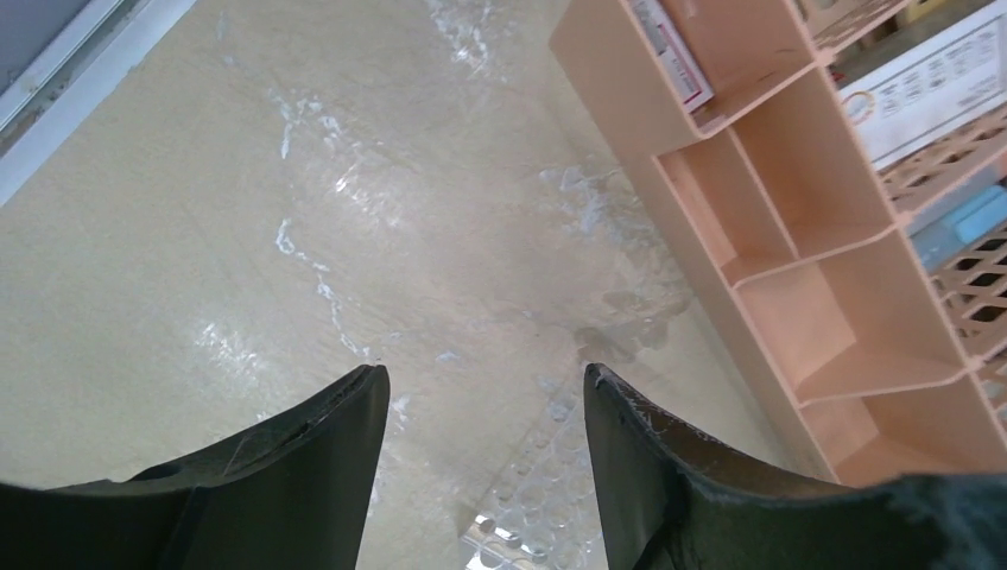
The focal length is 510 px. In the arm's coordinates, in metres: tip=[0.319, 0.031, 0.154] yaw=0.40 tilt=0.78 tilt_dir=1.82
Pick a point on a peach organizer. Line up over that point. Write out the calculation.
Peach organizer: at (764, 135)
Going straight down, the gripper lands at: (458, 319)
Offset right in the picture ≈ 0.156 m
Offset up in the picture ≈ 0.099 m
Picture right, in the arm's axes = (cos(yaw), sin(yaw)) = (cos(0.40), sin(0.40)) = (0.921, 0.389)
Picture up, in the arm's axes = (-sin(yaw), cos(yaw)) = (-0.389, 0.921)
Move = offset right × picture right + offset up × picture up = 0.156 × (0.921, 0.389) + 0.099 × (-0.389, 0.921) = (0.105, 0.152) m
New position = tip + move = (0.319, 0.031) + (0.105, 0.152) = (0.424, 0.183) m
Distance to move = √(0.105² + 0.152²) = 0.185 m
Lined up to begin with (within 0.02 m)? 0.185 ≥ 0.02, so no
